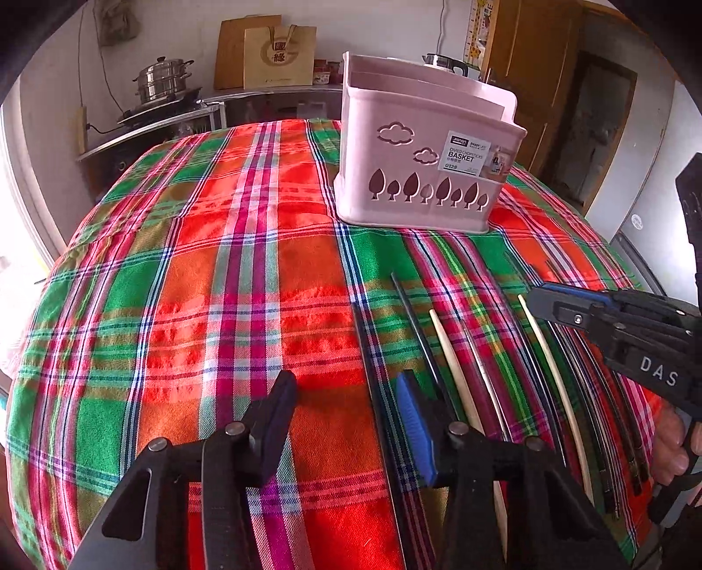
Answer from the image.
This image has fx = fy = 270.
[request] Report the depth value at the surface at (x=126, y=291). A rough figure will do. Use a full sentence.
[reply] Measured from the camera, the surface at (x=126, y=291) is 15 cm away.
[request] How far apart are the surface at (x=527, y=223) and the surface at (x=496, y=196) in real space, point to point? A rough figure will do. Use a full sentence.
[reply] The distance of the surface at (x=527, y=223) from the surface at (x=496, y=196) is about 8 cm.
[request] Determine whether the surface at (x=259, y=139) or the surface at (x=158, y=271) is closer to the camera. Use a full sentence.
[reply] Comparing how far the surface at (x=259, y=139) and the surface at (x=158, y=271) are from the camera, the nearer is the surface at (x=158, y=271).
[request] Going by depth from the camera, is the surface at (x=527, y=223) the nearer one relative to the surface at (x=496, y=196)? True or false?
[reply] False.
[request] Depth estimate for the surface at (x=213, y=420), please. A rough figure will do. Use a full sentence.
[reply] The distance from the camera to the surface at (x=213, y=420) is 11 cm.
